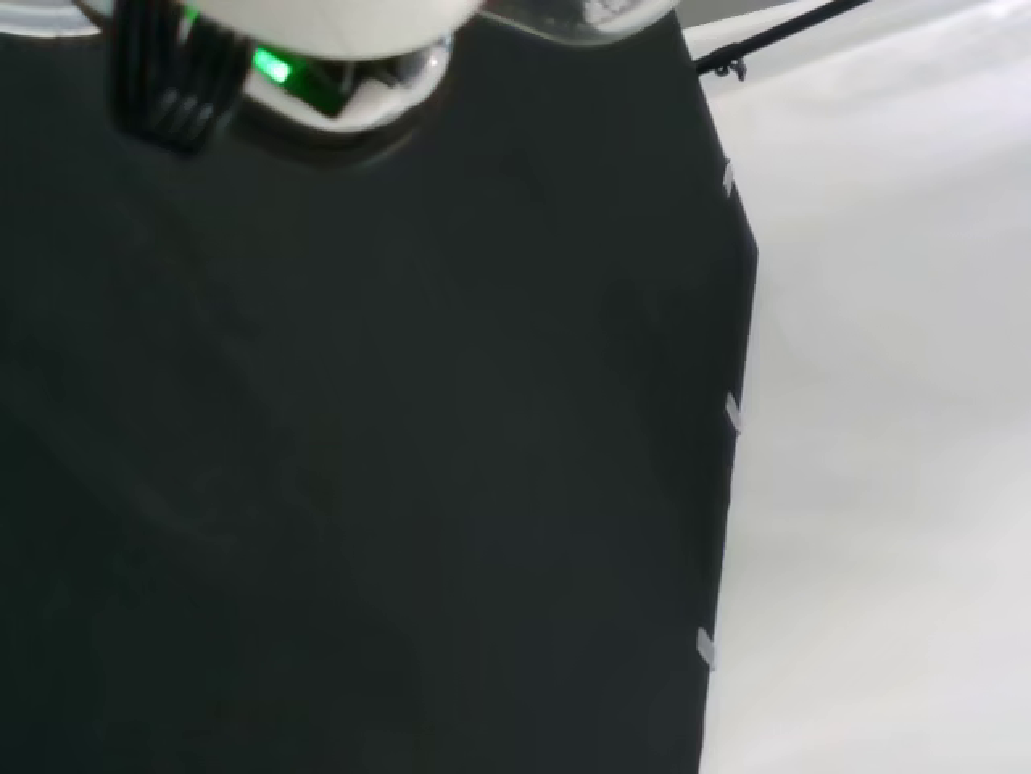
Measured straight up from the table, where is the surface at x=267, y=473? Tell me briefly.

Measured up from the table, the surface at x=267, y=473 is at 0.0 inches.

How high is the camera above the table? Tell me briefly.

The lens's height over the table is 10.9 inches.

